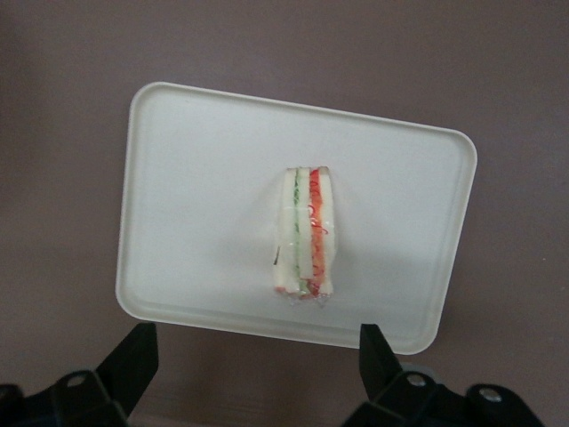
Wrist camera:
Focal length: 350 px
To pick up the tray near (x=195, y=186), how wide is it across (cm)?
Approx. 26.9 cm.
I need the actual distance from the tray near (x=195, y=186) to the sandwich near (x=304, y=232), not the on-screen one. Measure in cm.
Approx. 13.9 cm.
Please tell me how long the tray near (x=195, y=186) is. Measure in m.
Approx. 0.384 m.
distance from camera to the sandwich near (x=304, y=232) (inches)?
Approx. 13.0 in.
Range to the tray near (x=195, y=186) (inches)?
Approx. 15.1 in.
